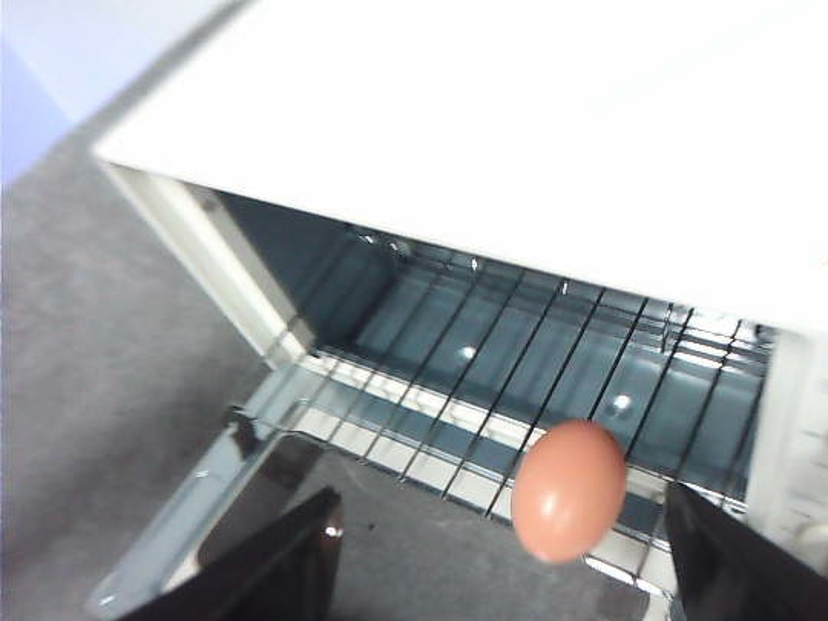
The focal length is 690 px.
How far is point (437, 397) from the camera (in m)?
0.380
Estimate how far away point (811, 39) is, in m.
0.242
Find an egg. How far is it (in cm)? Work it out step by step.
Pixel: (568, 489)
Edges: (545, 562), (592, 422)
Size in the image = √((592 - 545)² + (562 - 422)²) = 148 px
Actual size ≈ 5.8 cm
Depth = focal length × actual size / size in the image = 690 × 5.8 / 148 = 27.0 cm
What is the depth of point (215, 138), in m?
0.284
